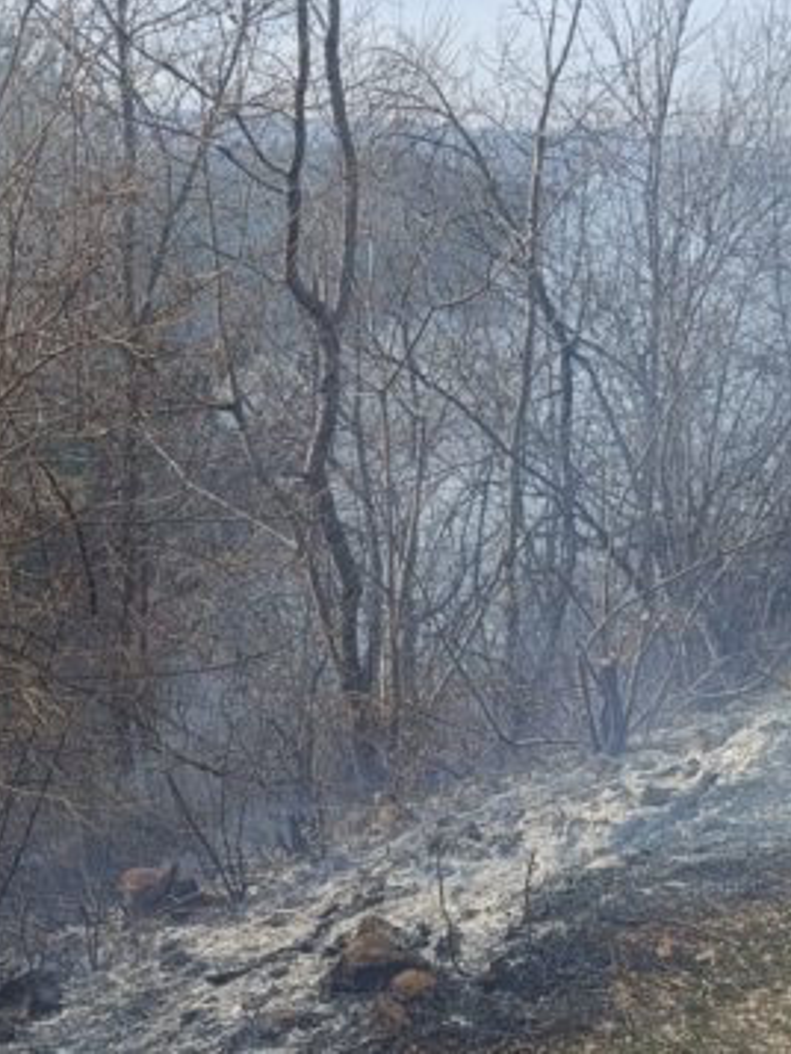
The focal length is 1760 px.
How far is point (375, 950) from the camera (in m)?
5.184
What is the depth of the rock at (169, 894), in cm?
737.1
